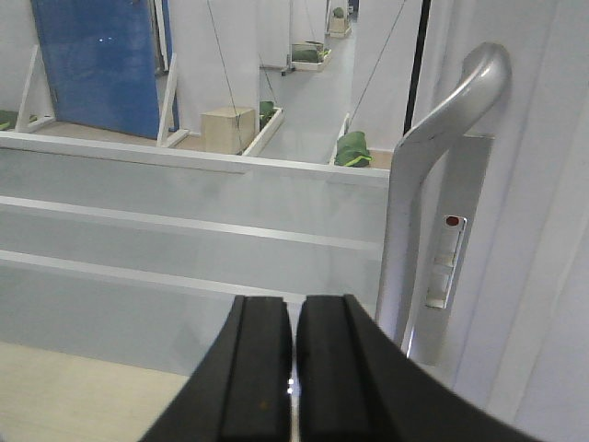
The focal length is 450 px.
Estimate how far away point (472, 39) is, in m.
0.283
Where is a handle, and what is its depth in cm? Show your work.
Pixel: (405, 239)
Edges: (378, 296), (481, 44)
Size in pixels = √((481 − 378)² + (296 − 44)²) = 272 px
True size ≈ 18.2 cm
Depth = focal length × true size / size in pixels = 450 × 18.2 / 272 = 30.1 cm
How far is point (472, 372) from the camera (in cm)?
39.1
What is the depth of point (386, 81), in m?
0.351
